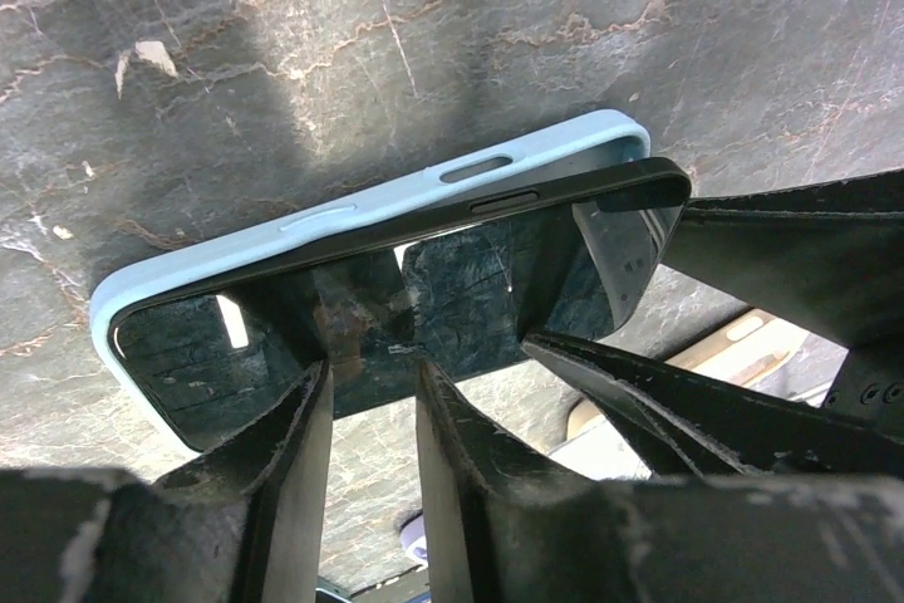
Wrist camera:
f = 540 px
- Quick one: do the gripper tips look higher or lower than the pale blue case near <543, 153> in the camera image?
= lower
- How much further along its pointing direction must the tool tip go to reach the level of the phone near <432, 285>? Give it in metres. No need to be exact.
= 0.01
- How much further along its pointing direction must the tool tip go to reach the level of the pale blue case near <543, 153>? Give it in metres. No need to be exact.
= 0.03
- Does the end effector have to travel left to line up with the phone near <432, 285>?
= no
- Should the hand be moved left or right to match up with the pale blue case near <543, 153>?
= right
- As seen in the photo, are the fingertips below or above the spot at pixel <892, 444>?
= above
